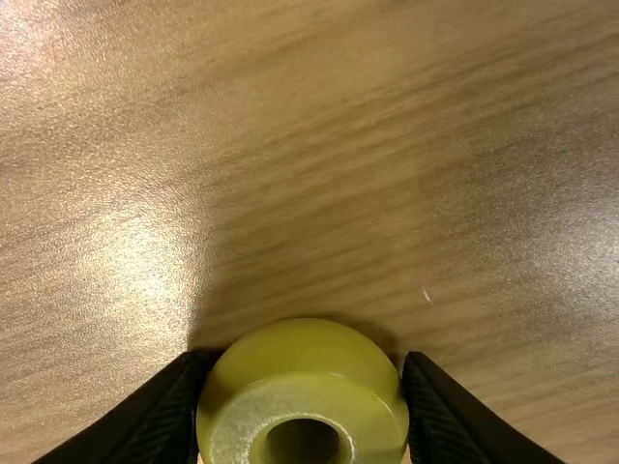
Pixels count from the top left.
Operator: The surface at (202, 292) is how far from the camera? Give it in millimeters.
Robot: Approximately 92 millimeters
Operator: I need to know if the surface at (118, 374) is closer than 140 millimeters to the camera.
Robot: Yes
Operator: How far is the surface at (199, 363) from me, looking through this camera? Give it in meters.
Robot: Approximately 0.088 meters
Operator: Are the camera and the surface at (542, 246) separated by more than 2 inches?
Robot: Yes
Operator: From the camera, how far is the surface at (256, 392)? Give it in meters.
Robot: Approximately 0.077 meters
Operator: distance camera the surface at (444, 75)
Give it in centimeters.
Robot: Approximately 7.9 centimeters
